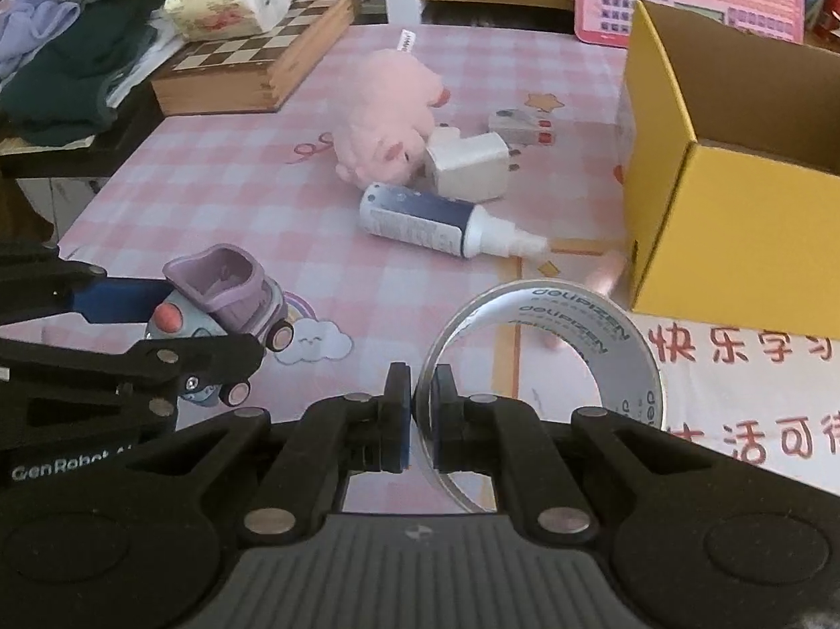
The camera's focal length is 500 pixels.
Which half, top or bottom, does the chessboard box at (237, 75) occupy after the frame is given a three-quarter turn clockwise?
Bottom.
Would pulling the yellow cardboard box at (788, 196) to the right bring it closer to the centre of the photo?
No.
